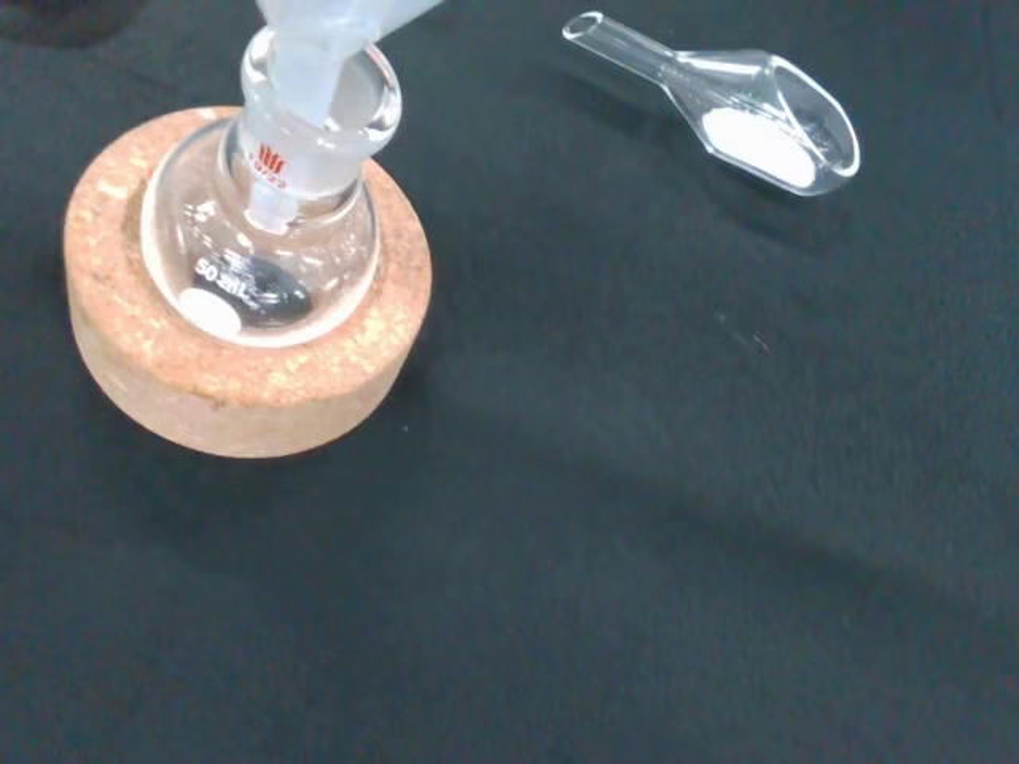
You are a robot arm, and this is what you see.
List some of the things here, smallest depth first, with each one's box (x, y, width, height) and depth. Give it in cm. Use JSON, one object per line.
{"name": "cork ring stand", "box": [64, 108, 367, 350], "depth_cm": 19.5}
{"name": "round-bottom glass flask", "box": [142, 29, 259, 318], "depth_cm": 19.6}
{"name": "glass weighing funnel", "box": [564, 11, 297, 185], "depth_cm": 31.9}

